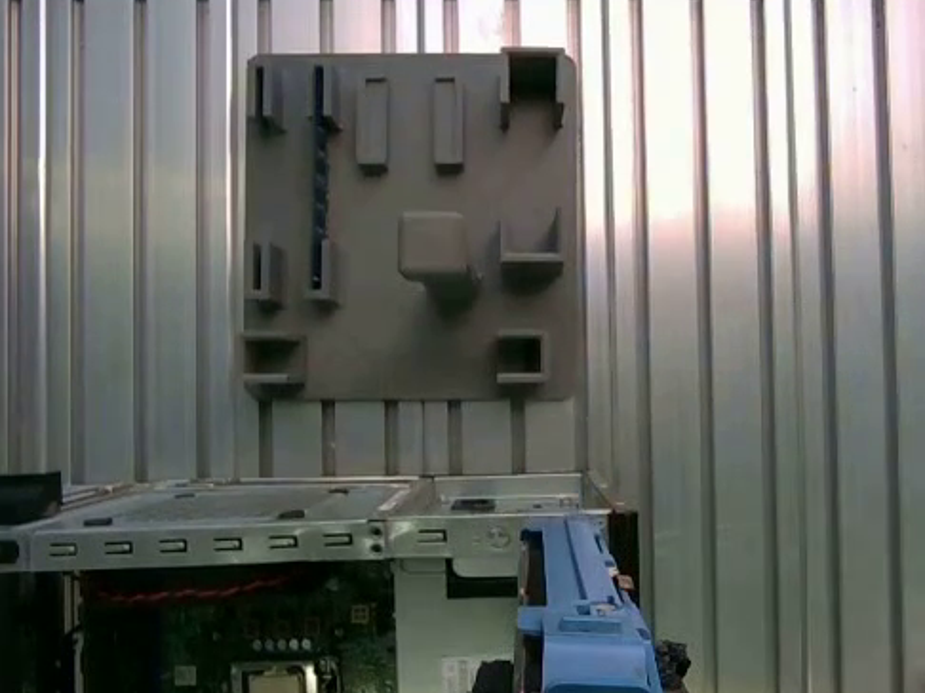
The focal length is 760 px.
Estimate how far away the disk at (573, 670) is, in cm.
13.5
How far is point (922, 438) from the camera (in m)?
0.475
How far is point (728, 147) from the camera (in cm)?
48.0
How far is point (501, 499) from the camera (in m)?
0.448
